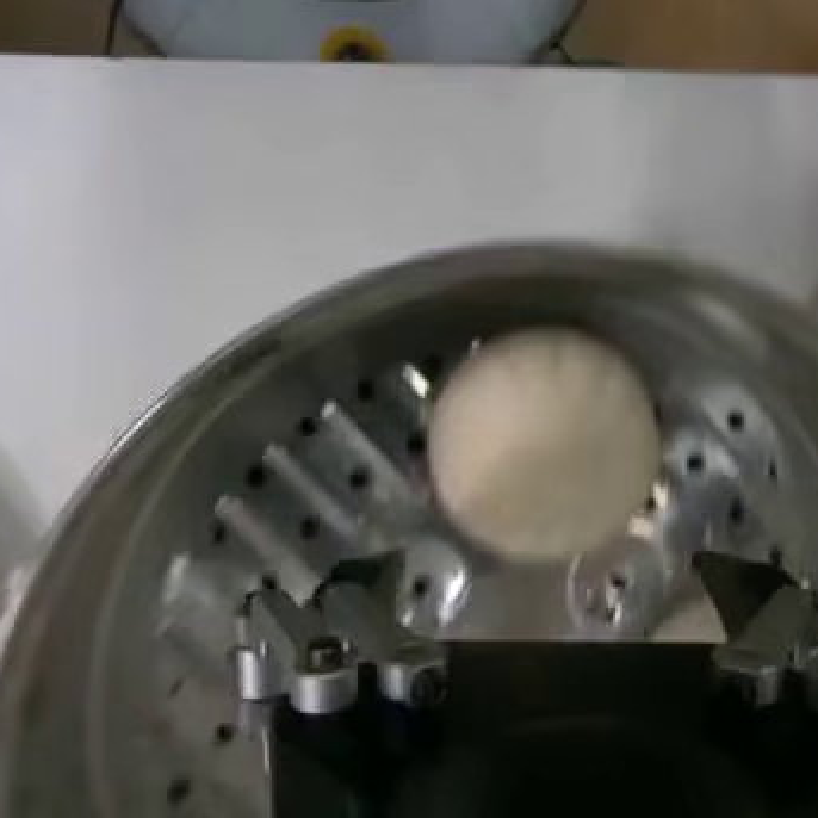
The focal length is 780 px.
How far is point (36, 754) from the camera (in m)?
0.21
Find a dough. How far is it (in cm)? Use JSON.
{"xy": [544, 430], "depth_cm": 23.9}
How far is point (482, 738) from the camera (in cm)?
13.3
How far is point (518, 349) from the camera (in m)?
0.25
